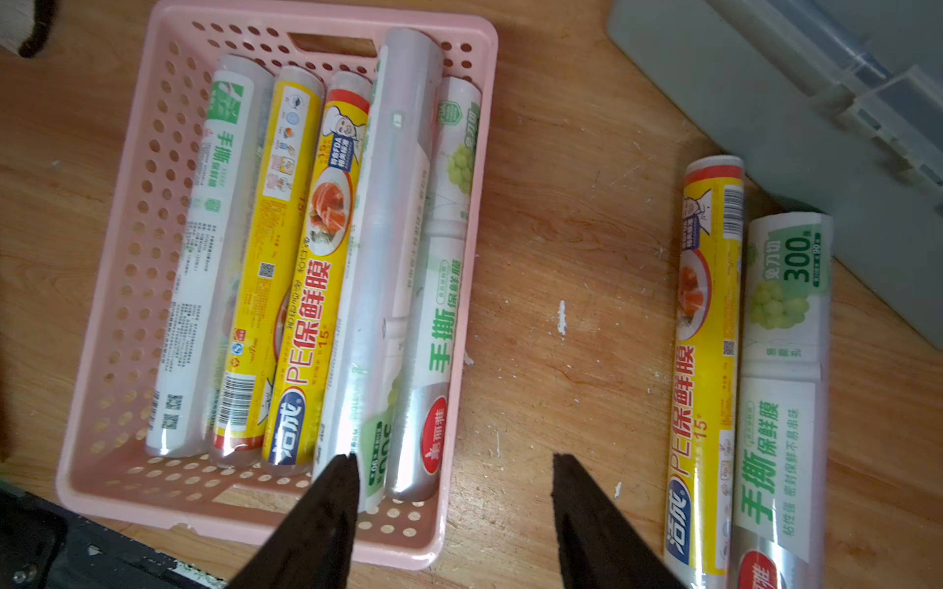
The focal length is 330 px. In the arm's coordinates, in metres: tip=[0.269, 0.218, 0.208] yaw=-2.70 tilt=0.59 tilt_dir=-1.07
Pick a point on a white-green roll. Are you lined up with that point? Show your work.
White-green roll: at (786, 332)
Spot straight below the gripper: (472, 381)
Error right in the image ≈ 0.230 m
Error up in the image ≈ 0.042 m
Image right, in the arm's axes = (cos(yaw), sin(yaw)) = (cos(-2.70), sin(-2.70)) = (-0.904, -0.427)
Image up, in the arm's axes = (-sin(yaw), cos(yaw)) = (0.427, -0.904)
Move = error right × image right + error up × image up = 0.230 × (-0.904, -0.427) + 0.042 × (0.427, -0.904) = (-0.190, -0.136) m
New position = tip + move = (0.269, 0.218) + (-0.190, -0.136) = (0.079, 0.082) m
Length of the move = √((-0.190)² + (-0.136)²) = 0.234 m
Lined up (within 0.02 m)? 0.234 ≥ 0.02, so no
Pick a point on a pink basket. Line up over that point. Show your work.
Pink basket: at (133, 204)
Spot straight below the gripper: (472, 381)
Error right in the image ≈ -0.249 m
Error up in the image ≈ 0.124 m
Image right, in the arm's axes = (cos(yaw), sin(yaw)) = (cos(-2.70), sin(-2.70)) = (-0.904, -0.427)
Image up, in the arm's axes = (-sin(yaw), cos(yaw)) = (0.427, -0.904)
Move = error right × image right + error up × image up = -0.249 × (-0.904, -0.427) + 0.124 × (0.427, -0.904) = (0.278, -0.006) m
New position = tip + move = (0.269, 0.218) + (0.278, -0.006) = (0.547, 0.212) m
Length of the move = √(0.278² + (-0.006)²) = 0.278 m
Lined up before moving (within 0.02 m)? 0.278 ≥ 0.02, so no
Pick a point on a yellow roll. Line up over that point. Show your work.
Yellow roll: at (706, 332)
Spot straight below the gripper: (472, 381)
Error right in the image ≈ 0.178 m
Error up in the image ≈ 0.041 m
Image right, in the arm's axes = (cos(yaw), sin(yaw)) = (cos(-2.70), sin(-2.70)) = (-0.904, -0.427)
Image up, in the arm's axes = (-sin(yaw), cos(yaw)) = (0.427, -0.904)
Move = error right × image right + error up × image up = 0.178 × (-0.904, -0.427) + 0.041 × (0.427, -0.904) = (-0.143, -0.113) m
New position = tip + move = (0.269, 0.218) + (-0.143, -0.113) = (0.126, 0.105) m
Length of the move = √((-0.143)² + (-0.113)²) = 0.182 m
Lined up before moving (within 0.02 m)? 0.182 ≥ 0.02, so no
